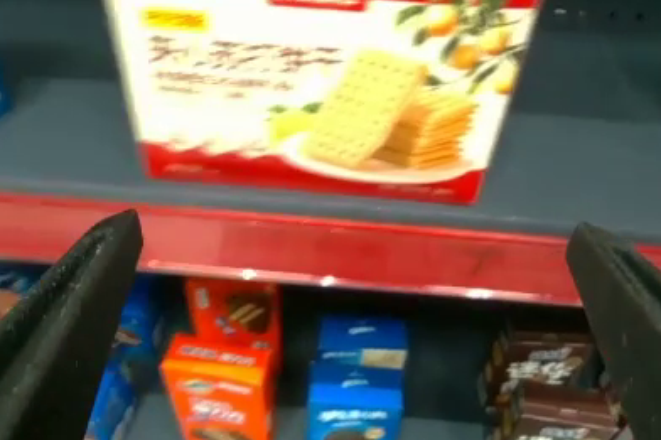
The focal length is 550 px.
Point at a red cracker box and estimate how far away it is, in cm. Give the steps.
Position in the image: (327, 66)
Endpoints: (122, 80), (518, 80)
Size in the image = 518 - 122 = 396 px
Real size ≈ 20.1 cm
Distance = focal length · real size / size in the image = 550 · 20.1 / 396 = 27.9 cm
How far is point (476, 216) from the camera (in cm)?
31.6
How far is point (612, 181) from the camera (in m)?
0.345
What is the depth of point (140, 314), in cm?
65.7
